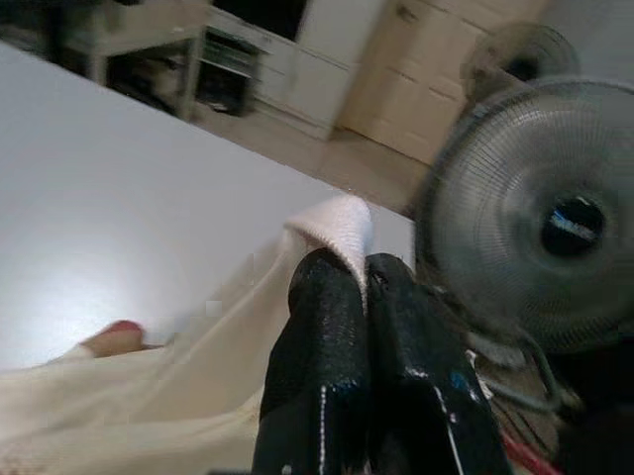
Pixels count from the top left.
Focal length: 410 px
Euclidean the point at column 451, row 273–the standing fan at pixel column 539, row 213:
200 mm
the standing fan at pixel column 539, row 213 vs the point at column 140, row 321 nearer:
The point at column 140, row 321
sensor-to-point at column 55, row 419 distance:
202 mm
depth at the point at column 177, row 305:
298 mm
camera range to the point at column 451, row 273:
813 mm
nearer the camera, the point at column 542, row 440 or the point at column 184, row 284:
The point at column 184, row 284
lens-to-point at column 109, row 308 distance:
279 mm
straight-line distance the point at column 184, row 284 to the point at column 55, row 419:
131 mm
